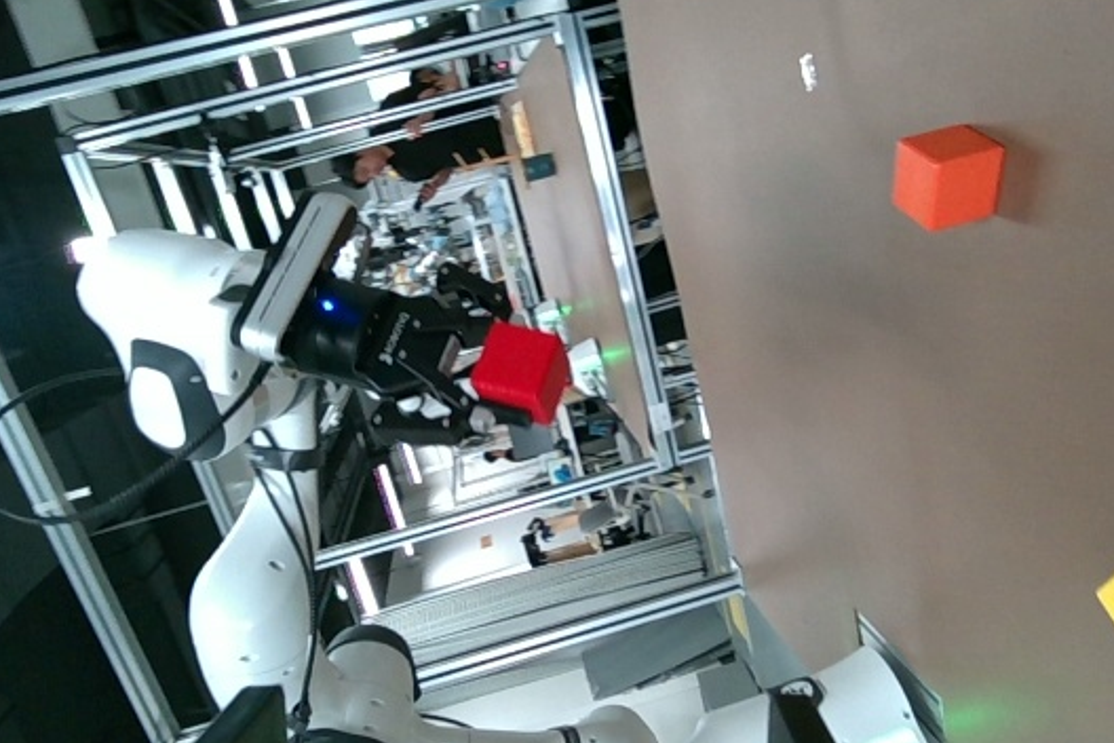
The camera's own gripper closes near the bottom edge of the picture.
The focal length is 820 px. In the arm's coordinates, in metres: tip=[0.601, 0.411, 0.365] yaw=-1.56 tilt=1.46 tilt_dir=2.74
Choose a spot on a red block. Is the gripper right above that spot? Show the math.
Red block: at (536, 385)
Going straight down, the gripper lands: right of the image
Gap right in the image ~ -0.180 m
Gap up in the image ~ -0.320 m
Image right, in the arm's axes = (cos(yaw), sin(yaw)) = (cos(-1.56), sin(-1.56)) = (0.011, -1.000)
Image up, in the arm's axes = (-sin(yaw), cos(yaw)) = (1.000, 0.011)
Move = gap right * image right + gap up * image up = -0.180 * (0.011, -1.000) + (-0.320) * (1.000, 0.011) = (-0.322, 0.176) m
Target = tip + move = (0.601, 0.411) + (-0.322, 0.176) = (0.279, 0.587) m
Length of the move = sqrt((-0.322)**2 + 0.176**2) = 0.367 m
Lined up (within 0.02 m)? 0.367 >= 0.02, so no
